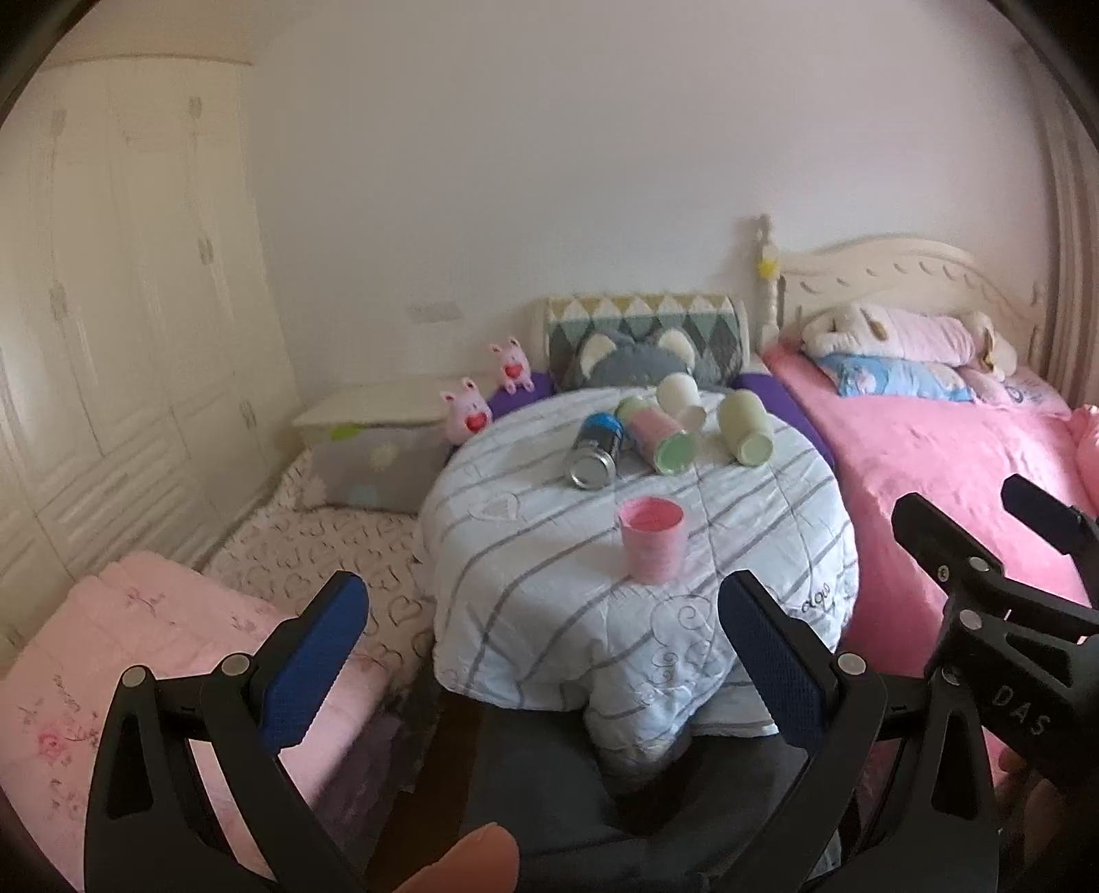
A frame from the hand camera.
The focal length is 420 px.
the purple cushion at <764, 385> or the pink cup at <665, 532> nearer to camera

Looks like the pink cup.

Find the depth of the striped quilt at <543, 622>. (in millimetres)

Approximately 390 millimetres.

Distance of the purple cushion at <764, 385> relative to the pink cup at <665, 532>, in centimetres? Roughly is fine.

Close to 98 centimetres.

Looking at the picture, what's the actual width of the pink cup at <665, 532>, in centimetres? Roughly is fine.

It's about 6 centimetres across.

